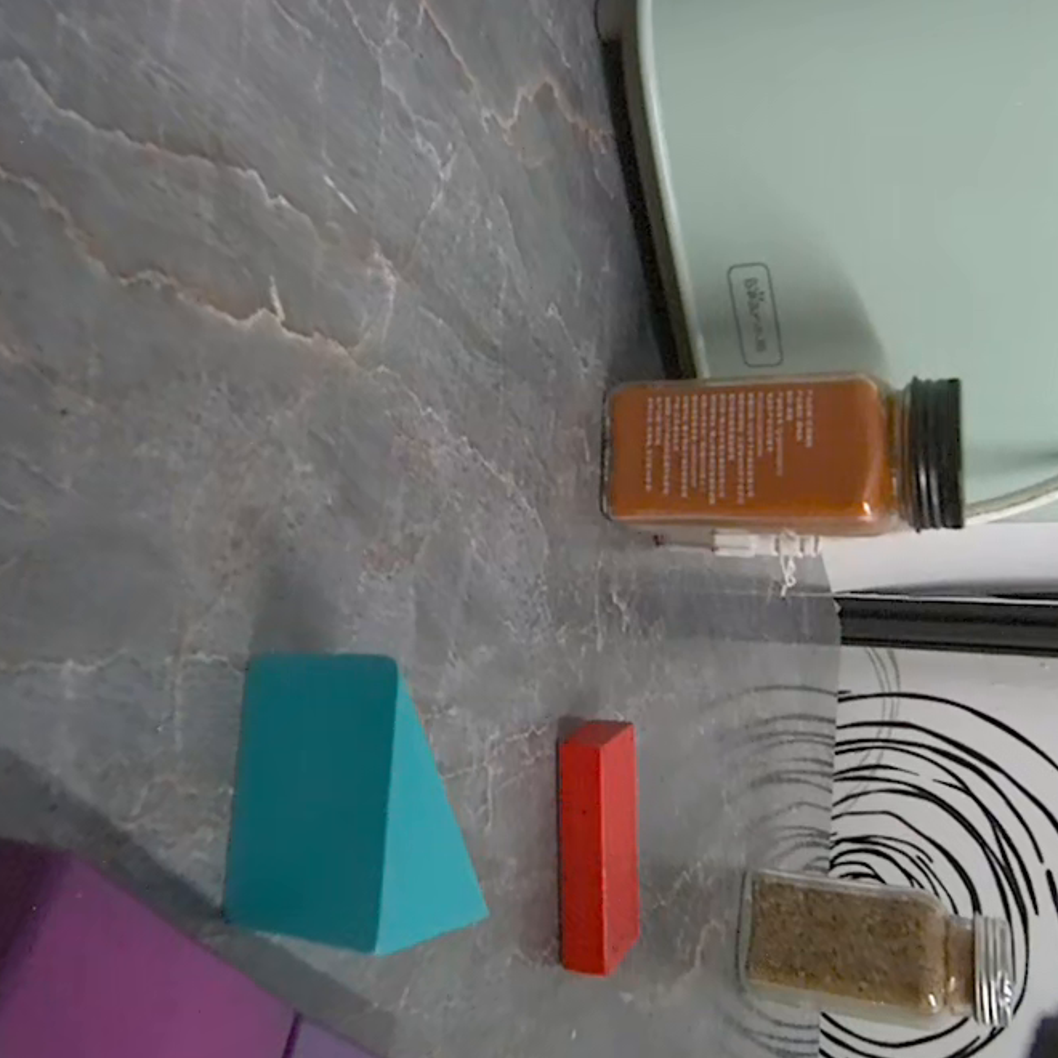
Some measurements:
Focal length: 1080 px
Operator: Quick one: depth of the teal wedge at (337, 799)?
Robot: 170 millimetres.
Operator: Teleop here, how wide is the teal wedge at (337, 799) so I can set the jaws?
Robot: 36 millimetres.
